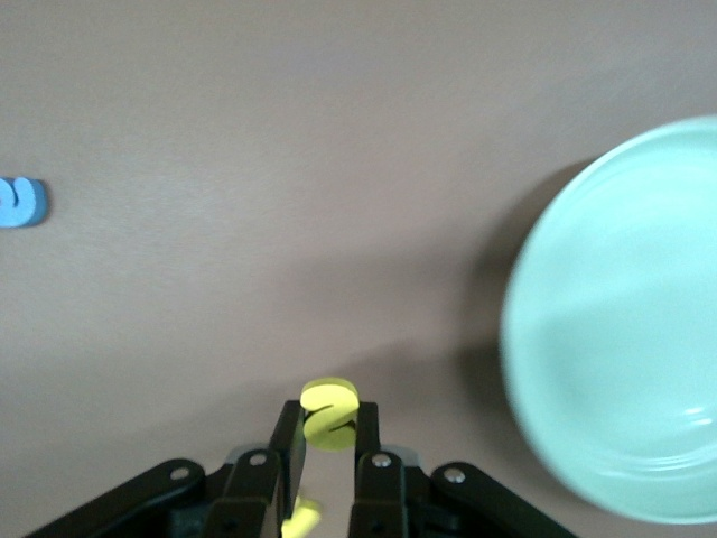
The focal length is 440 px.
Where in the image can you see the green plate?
[611, 336]

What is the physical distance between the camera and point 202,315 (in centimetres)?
21.9

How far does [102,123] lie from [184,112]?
4.0cm

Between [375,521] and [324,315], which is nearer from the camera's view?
[375,521]

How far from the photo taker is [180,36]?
20.7 centimetres

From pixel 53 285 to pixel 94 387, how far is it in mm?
55

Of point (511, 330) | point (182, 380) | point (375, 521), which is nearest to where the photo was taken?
point (375, 521)

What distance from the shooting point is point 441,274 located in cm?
22.5

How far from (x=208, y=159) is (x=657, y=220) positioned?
231 millimetres

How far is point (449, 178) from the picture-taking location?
0.221 m

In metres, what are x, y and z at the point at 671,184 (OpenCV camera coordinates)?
(0.159, -0.044, 0.220)

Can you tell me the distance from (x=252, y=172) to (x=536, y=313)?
0.158m

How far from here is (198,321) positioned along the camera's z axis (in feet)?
0.719

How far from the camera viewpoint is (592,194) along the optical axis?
21.3 centimetres

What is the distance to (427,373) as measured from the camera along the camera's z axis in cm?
22.9

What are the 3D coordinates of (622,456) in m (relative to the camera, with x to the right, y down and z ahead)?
(0.140, 0.100, 0.231)

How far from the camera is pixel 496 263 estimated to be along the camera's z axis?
0.226m

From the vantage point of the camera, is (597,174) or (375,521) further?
(597,174)
